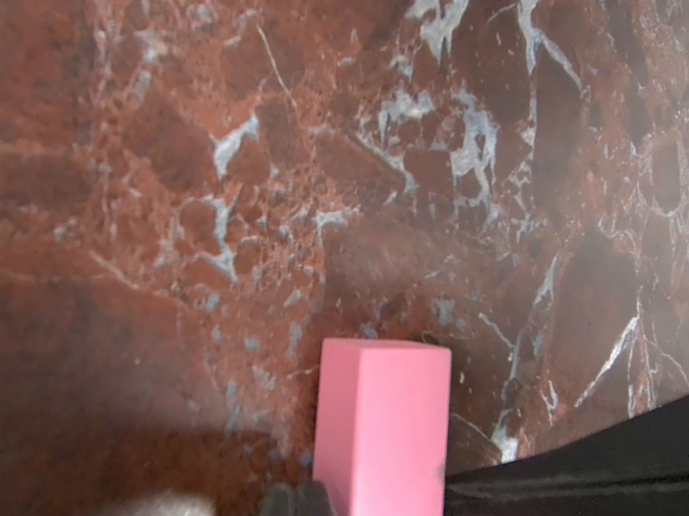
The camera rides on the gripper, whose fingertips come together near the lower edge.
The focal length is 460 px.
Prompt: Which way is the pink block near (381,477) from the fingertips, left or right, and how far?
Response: Right 1.8 centimetres

